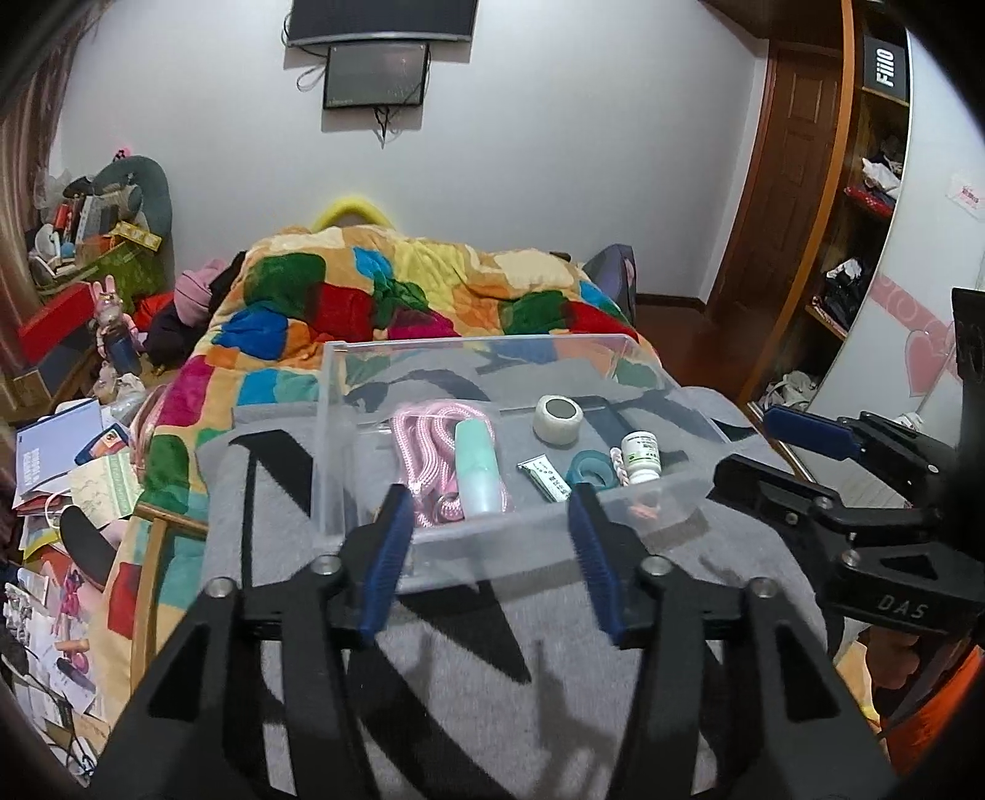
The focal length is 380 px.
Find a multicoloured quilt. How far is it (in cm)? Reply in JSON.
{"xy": [401, 296], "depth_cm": 76.0}
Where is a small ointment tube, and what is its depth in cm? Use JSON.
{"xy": [545, 479], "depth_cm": 26.3}
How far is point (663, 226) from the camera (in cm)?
186.3
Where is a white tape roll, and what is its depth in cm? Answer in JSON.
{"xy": [558, 419], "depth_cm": 29.2}
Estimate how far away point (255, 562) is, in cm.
18.3
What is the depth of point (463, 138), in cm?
133.0
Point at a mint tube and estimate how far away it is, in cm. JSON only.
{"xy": [478, 474], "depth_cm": 21.5}
